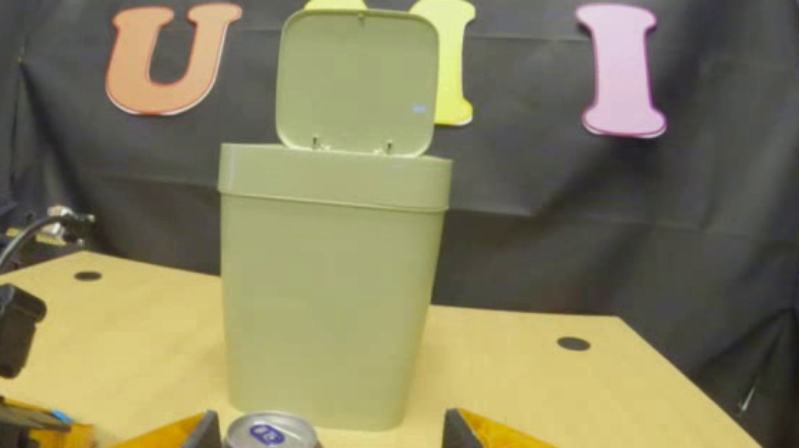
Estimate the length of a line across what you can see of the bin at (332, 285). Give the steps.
Real span: about 18.7 cm
Edges: (222, 206), (442, 227)
Apparent span = sqrt((442 - 222)^2 + (227 - 206)^2) = 221 px
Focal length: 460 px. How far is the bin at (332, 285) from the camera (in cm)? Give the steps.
Depth = focal length * real span / apparent span = 460 * 18.7 / 221 = 38.9 cm
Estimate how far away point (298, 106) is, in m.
0.538
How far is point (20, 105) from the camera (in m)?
0.882
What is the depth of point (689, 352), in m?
0.706
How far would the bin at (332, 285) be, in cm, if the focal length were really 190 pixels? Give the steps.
Depth = focal length * real span / apparent span = 190 * 18.7 / 221 = 16.1 cm
